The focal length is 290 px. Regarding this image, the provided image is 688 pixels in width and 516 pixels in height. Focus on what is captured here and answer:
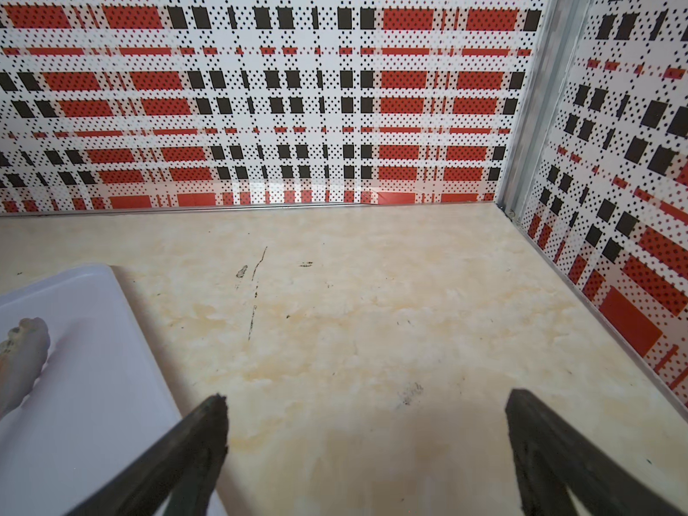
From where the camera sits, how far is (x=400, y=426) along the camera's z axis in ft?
0.69

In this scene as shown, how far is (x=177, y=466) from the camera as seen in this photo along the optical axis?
0.08 m

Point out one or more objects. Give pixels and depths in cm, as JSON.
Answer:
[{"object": "lilac tray", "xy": [83, 366], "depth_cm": 26.8}]

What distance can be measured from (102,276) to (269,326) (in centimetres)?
22.4

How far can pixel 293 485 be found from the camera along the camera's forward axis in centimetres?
18.9

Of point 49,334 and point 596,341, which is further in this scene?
point 49,334

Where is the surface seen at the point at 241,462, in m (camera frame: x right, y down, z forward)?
(-0.068, 0.127, 0.202)

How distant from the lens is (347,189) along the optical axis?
523 millimetres

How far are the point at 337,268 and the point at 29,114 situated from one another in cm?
51.5

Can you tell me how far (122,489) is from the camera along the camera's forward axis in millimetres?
69

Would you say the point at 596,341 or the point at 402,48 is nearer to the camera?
the point at 596,341

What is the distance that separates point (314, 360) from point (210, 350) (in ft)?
0.31

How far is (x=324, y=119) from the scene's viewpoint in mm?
461

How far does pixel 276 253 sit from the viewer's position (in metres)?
0.38

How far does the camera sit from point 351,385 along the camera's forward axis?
23.7 cm

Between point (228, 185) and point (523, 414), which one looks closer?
point (523, 414)

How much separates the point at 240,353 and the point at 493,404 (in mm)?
214

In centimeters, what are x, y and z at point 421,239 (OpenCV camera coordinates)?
(10.8, -2.4, 39.3)
